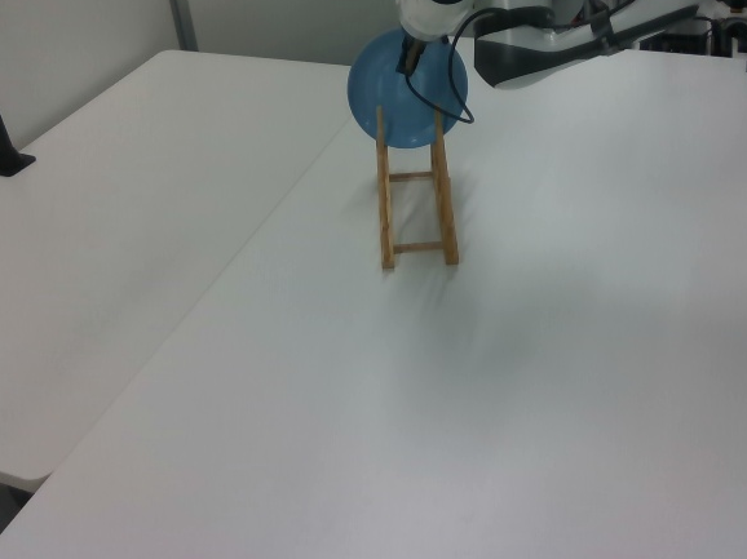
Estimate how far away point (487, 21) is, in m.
0.95
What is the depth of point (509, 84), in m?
0.97
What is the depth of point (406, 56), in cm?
115.2
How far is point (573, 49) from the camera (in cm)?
92.6
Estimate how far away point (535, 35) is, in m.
0.94
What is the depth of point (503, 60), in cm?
94.9
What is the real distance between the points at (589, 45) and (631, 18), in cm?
5.3
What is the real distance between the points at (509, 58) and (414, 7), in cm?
13.2
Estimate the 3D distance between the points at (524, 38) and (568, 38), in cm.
5.1
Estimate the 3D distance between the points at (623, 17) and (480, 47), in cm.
17.2
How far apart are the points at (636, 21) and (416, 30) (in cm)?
28.4
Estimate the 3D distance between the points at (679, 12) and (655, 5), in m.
0.03
